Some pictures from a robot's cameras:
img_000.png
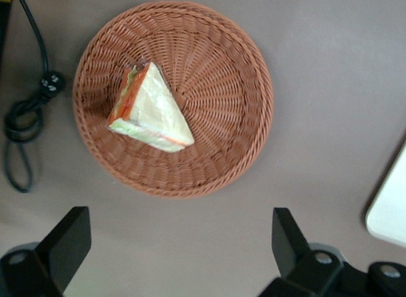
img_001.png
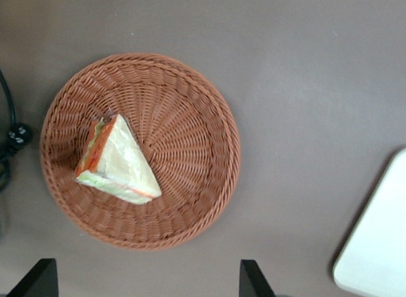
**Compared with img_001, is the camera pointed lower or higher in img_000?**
lower

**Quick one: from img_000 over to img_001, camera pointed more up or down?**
up

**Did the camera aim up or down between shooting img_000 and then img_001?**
up

